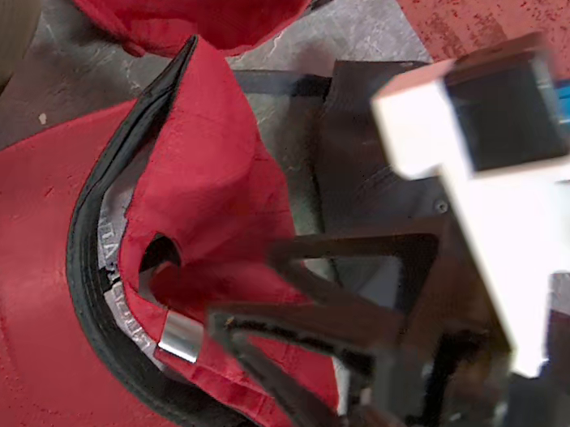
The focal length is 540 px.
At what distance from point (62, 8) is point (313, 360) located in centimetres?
27.1

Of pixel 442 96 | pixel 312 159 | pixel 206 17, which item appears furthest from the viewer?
pixel 312 159

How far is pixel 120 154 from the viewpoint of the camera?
0.26m

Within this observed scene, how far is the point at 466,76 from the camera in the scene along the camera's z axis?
184 mm

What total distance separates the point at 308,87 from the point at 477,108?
323 mm

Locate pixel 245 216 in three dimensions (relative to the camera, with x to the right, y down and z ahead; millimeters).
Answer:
(-24, 2, 322)

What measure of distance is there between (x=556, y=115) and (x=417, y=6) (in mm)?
565

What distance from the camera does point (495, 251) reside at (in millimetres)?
202

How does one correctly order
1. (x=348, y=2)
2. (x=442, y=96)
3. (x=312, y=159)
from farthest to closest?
1. (x=348, y=2)
2. (x=312, y=159)
3. (x=442, y=96)

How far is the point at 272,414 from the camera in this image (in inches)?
11.33

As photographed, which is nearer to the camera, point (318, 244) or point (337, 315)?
point (337, 315)

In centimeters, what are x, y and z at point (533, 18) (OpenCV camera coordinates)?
(23.4, -18.9, 64.8)

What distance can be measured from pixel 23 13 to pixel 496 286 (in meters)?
0.24

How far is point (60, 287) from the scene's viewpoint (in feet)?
0.87

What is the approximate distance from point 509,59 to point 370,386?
0.357ft

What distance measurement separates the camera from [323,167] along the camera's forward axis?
0.45 metres

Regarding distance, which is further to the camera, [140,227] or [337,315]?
[140,227]

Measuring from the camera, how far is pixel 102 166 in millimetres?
250

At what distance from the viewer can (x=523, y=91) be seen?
0.596 ft

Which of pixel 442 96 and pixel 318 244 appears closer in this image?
pixel 442 96

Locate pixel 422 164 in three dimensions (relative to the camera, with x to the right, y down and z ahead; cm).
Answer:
(3.9, -1.6, 19.6)

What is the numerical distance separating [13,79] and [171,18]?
128mm

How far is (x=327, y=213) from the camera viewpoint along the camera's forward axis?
1.437ft
